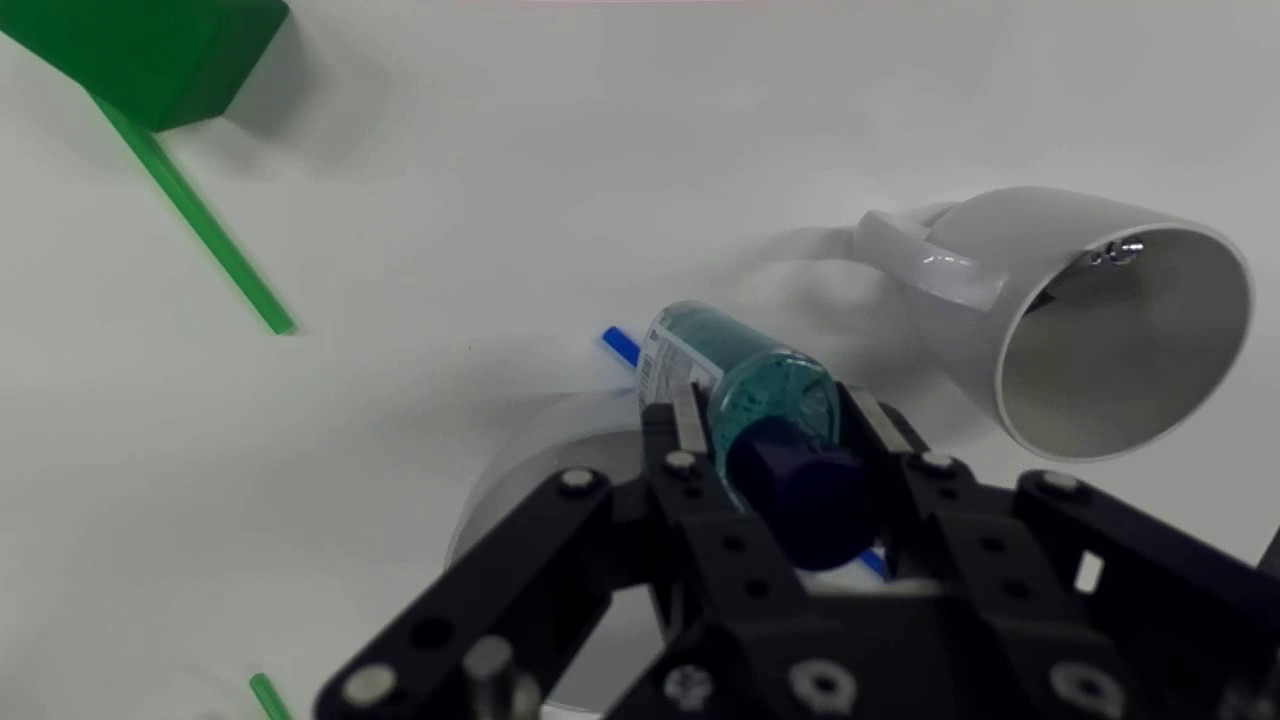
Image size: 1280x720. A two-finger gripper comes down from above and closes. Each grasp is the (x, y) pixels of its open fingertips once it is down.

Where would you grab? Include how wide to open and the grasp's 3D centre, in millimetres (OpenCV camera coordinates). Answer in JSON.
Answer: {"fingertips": [[1036, 173], [1040, 300]], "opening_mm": 48, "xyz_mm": [140, -41, 234]}

